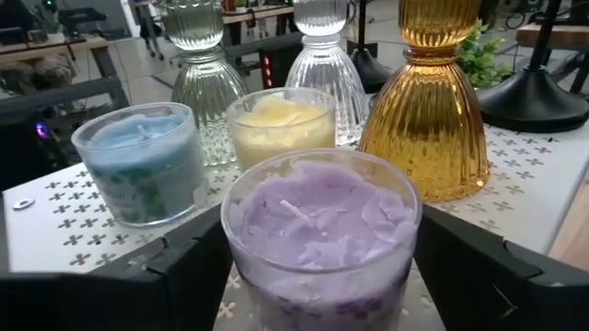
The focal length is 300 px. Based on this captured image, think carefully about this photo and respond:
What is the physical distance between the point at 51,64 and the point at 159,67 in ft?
7.433

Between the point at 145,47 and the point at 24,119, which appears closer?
the point at 24,119

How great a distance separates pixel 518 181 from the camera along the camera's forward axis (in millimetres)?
140

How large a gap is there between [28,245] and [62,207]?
0.026 m

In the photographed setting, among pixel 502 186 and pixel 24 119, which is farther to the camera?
pixel 24 119

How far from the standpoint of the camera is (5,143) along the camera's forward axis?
1918 millimetres

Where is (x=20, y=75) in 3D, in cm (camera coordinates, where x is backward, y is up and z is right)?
(-224.1, 70.1, -209.7)

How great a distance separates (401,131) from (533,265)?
0.266ft

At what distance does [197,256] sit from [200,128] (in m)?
0.120

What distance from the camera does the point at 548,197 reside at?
12.9 cm

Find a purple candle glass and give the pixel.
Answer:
(322, 231)

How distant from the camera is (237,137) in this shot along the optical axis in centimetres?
14.1

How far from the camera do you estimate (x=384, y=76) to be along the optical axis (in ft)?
0.884

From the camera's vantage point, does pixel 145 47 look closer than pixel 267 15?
No

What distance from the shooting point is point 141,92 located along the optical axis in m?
3.711

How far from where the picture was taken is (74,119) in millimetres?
2460

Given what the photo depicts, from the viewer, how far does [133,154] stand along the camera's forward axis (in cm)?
12.6

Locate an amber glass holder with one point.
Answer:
(433,102)

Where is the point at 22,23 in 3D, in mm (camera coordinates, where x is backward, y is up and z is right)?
(-2223, 1088, -2062)
